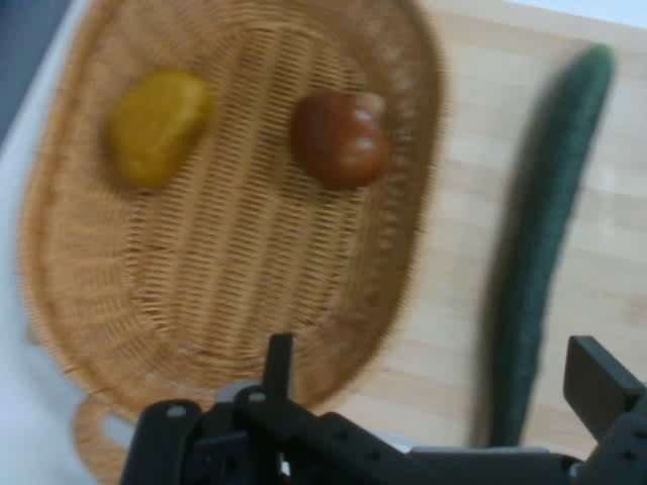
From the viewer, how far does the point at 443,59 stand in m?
0.425

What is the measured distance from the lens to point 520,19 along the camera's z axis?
0.491m

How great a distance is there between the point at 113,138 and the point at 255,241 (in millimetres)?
123

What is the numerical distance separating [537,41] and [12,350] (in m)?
0.465

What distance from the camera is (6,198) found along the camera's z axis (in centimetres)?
47.9

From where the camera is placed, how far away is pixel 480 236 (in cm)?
46.4

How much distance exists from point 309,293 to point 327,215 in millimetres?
60

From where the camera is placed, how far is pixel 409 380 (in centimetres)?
44.7

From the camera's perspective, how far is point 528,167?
472 mm

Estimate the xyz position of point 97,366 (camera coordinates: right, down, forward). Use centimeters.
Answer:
(-15.5, 8.5, 42.2)

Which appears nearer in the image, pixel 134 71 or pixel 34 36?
pixel 134 71

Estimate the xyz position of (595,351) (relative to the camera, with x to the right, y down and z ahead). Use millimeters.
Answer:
(70, 28, 160)

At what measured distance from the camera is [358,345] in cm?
42.4

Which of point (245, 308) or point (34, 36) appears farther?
point (34, 36)

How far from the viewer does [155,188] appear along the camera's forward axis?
18.27 inches

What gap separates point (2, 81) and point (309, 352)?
0.336 metres

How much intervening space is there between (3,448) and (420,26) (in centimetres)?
42.5

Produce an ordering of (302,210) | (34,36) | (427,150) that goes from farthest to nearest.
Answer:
1. (34,36)
2. (302,210)
3. (427,150)

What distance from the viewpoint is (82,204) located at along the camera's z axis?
0.446 m

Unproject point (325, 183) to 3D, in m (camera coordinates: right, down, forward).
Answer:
(0.001, -0.042, 0.441)

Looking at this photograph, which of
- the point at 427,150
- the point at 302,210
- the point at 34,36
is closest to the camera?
the point at 427,150

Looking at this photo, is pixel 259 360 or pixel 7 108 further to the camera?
pixel 7 108

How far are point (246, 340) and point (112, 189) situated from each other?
15.1 cm
